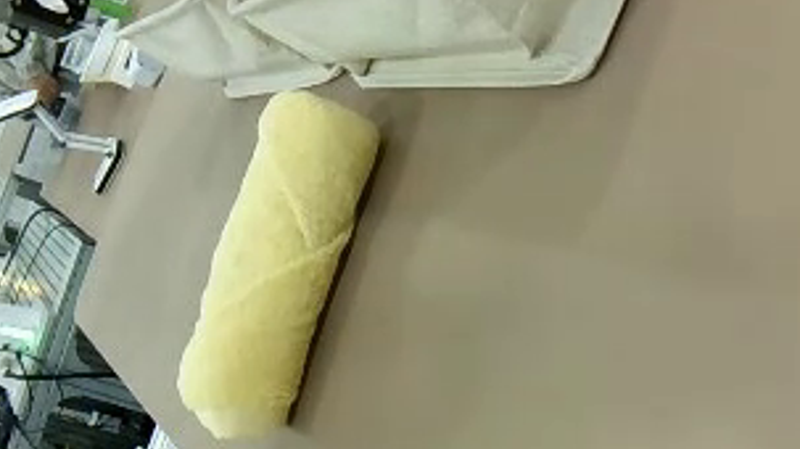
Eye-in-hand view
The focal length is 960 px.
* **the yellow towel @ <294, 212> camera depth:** 59.0 cm
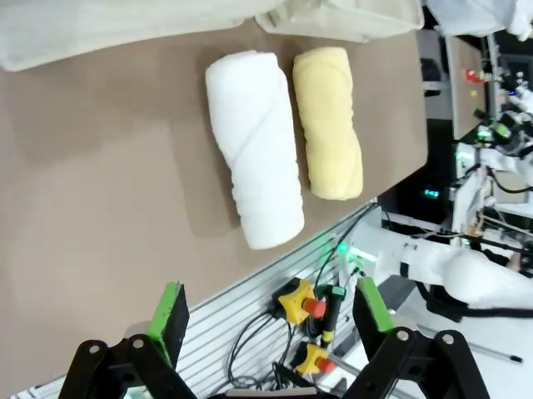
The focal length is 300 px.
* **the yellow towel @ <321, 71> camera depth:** 35.2 cm
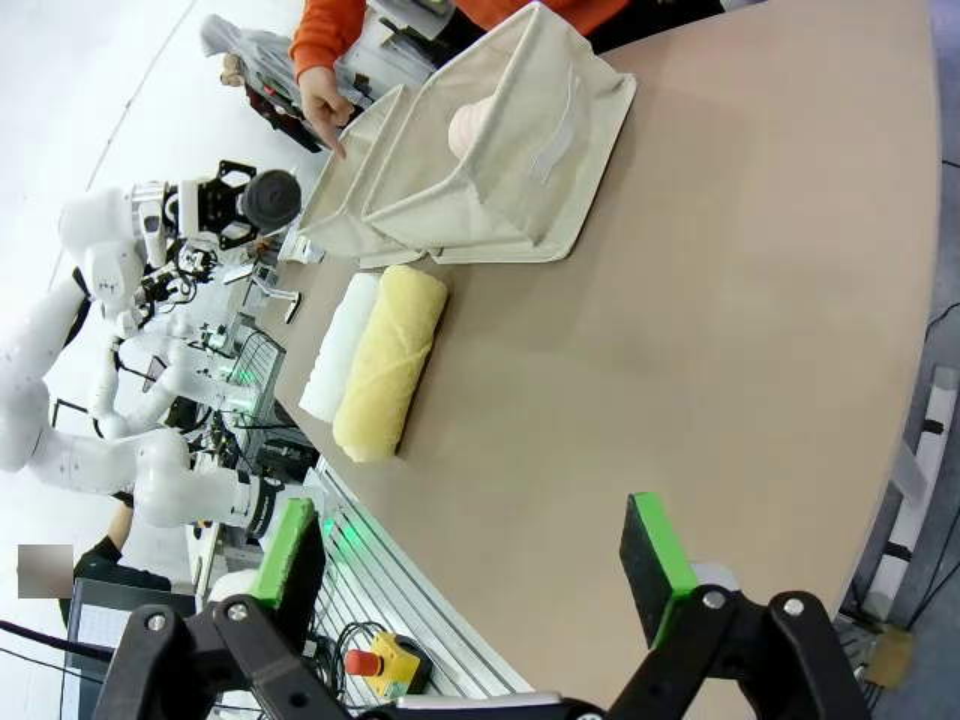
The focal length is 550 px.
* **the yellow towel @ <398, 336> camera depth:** 59.1 cm
